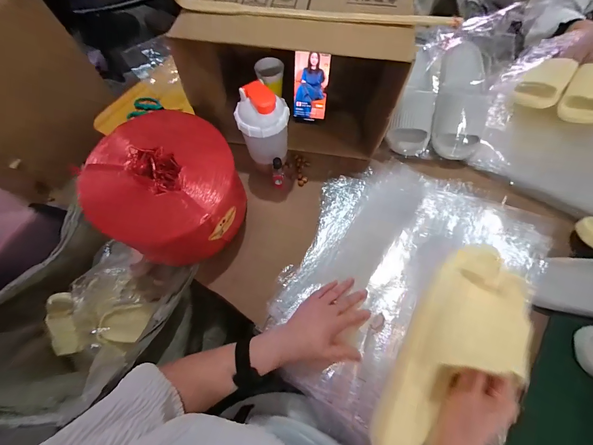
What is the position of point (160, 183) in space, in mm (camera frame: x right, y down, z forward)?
(-256, -74, 515)

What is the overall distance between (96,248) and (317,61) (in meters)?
0.741

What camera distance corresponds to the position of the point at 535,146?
1.984 feet

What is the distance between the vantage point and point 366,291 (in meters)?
0.490

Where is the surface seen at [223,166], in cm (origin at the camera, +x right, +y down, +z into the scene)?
(-12.9, -10.0, 48.6)

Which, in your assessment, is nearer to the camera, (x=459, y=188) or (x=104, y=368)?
(x=104, y=368)

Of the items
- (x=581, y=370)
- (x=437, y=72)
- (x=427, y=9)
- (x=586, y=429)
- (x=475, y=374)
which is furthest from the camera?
(x=427, y=9)

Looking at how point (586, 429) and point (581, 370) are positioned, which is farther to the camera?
point (581, 370)

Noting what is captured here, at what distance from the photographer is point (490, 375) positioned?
303 mm

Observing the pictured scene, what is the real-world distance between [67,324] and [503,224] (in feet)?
3.058

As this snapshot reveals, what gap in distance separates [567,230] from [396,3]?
0.542 metres

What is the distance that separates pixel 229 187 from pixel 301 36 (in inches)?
12.81

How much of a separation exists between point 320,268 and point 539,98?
637 mm

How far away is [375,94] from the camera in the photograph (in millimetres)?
588

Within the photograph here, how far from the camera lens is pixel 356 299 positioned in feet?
1.564

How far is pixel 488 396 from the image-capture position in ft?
0.996

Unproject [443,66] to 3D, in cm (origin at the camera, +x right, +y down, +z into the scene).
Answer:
(33.8, -36.0, 63.1)

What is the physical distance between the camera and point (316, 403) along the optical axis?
21.17 inches

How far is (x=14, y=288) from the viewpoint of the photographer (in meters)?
0.572

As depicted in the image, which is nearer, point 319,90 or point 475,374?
point 475,374

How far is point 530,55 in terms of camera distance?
2.219ft

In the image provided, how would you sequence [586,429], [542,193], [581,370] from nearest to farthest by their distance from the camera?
[586,429], [581,370], [542,193]

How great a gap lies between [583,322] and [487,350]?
0.986ft
